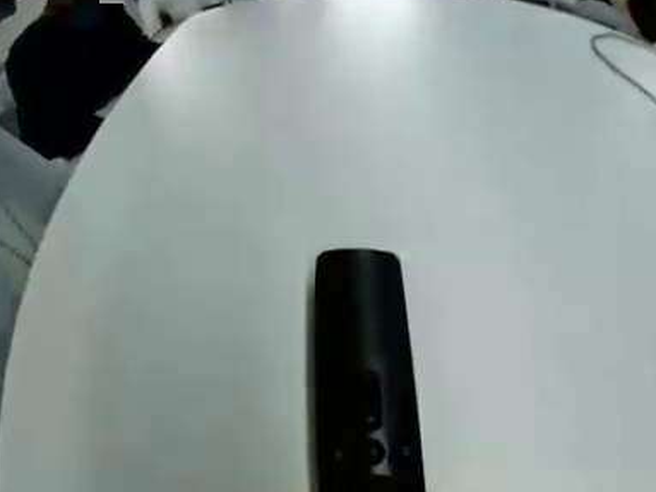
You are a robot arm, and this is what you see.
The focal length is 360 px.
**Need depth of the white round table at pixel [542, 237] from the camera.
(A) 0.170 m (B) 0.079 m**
(A) 0.170 m

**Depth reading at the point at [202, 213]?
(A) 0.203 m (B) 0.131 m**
(A) 0.203 m

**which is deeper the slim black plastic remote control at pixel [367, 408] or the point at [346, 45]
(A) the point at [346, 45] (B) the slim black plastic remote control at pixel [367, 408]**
(A) the point at [346, 45]

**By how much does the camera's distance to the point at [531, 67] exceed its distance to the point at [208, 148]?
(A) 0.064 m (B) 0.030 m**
(A) 0.064 m

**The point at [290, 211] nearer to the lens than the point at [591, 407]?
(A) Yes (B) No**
(B) No

